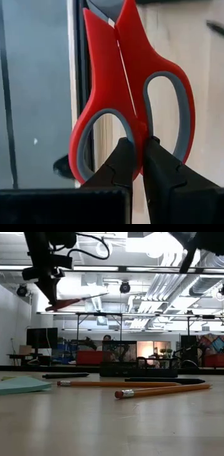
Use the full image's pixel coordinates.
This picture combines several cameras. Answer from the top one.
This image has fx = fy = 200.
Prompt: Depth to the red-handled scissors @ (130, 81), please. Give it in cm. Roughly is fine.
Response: About 10 cm

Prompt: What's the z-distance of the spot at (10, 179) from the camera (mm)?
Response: About 1789 mm

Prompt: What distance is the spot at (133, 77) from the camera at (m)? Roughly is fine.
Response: About 0.10 m

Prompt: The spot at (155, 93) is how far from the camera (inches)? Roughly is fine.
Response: About 12 in

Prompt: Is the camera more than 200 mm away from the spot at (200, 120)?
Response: Yes

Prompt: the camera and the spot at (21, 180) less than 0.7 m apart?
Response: No

